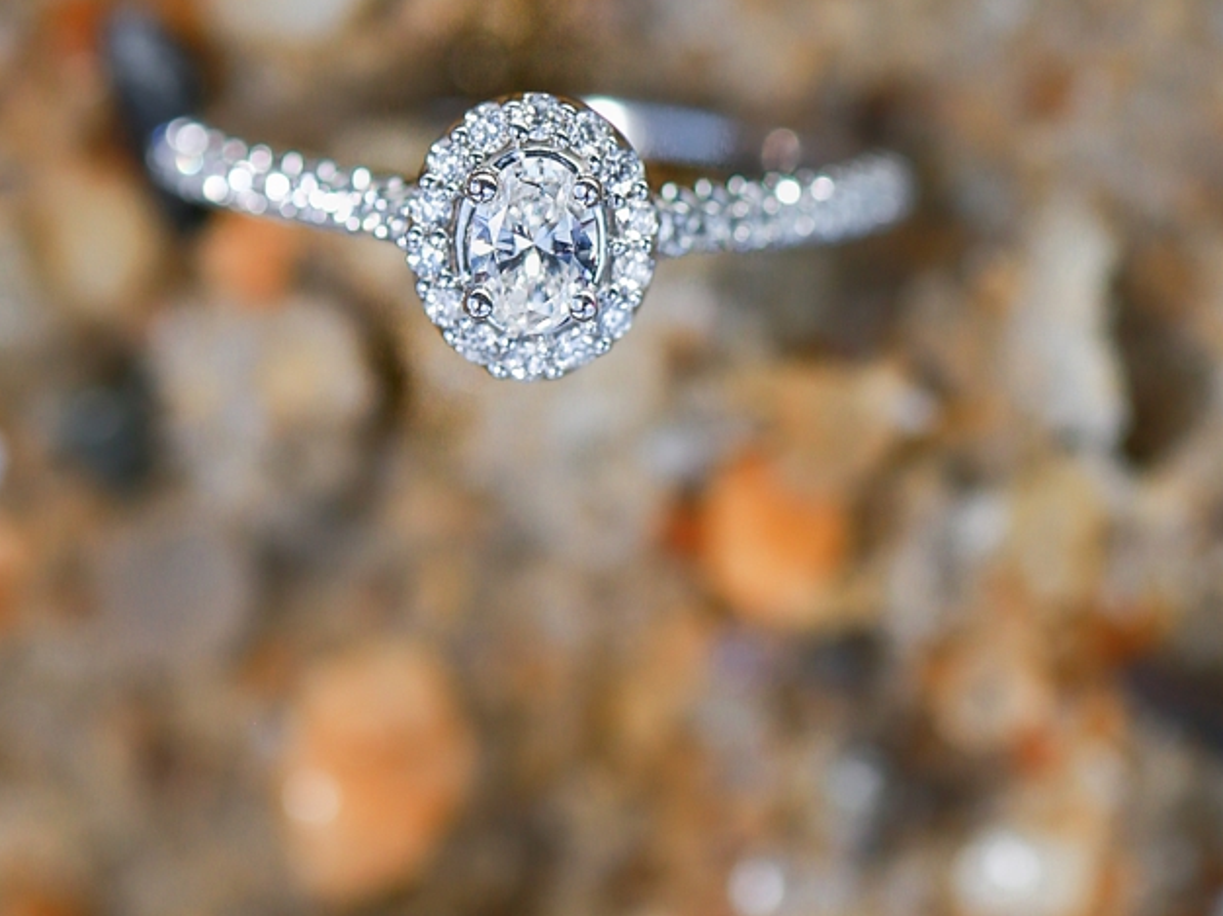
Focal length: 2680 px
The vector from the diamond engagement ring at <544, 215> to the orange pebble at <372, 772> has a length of 0.7 inches.
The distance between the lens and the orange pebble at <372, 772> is 2.9 inches.
